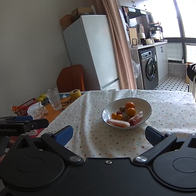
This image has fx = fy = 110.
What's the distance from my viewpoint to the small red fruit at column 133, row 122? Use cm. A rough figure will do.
38 centimeters
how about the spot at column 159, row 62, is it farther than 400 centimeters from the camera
no
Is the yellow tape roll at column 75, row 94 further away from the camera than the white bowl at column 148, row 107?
yes
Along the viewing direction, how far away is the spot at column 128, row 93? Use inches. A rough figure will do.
26 inches
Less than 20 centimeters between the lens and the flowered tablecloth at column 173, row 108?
no
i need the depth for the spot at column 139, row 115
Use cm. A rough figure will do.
41 centimeters
